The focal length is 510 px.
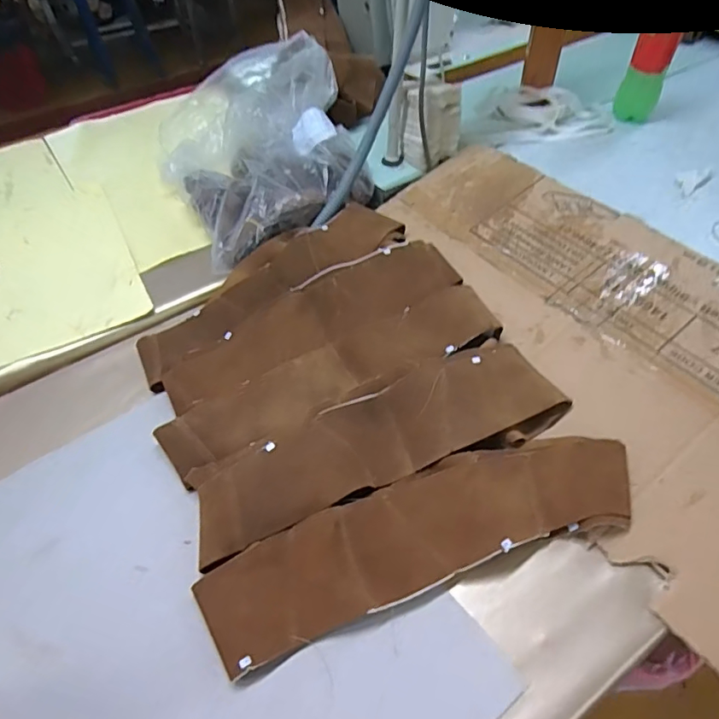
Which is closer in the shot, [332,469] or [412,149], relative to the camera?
[332,469]

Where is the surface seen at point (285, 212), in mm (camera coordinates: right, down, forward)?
(-90, -179, 623)

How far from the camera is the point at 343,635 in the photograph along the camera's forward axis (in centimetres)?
37.7

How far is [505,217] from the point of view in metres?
0.636

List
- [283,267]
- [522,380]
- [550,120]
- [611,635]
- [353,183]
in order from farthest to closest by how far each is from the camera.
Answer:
1. [550,120]
2. [353,183]
3. [283,267]
4. [522,380]
5. [611,635]

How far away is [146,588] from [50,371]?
0.278 m

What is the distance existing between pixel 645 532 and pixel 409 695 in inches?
8.89

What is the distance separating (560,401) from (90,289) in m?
0.546

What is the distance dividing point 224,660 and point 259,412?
0.204 m

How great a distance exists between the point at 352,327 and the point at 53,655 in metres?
0.374

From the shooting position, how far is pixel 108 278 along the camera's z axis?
2.073 ft

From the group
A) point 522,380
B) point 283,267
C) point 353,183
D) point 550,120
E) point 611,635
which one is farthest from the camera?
point 550,120

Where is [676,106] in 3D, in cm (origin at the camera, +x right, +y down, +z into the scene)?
(51.4, -41.0, 82.9)

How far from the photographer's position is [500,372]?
0.482 metres

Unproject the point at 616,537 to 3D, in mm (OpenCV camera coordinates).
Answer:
(208, 144, 414)

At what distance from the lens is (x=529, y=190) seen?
25.67 inches

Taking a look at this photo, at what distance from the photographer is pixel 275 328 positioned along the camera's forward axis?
545 millimetres

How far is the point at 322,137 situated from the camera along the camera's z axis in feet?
2.198

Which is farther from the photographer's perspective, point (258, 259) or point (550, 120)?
point (550, 120)

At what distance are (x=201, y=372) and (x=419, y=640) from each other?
1.046ft

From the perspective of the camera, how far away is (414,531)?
16.03 inches

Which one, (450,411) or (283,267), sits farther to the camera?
(283,267)

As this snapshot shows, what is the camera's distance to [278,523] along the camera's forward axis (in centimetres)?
41.8
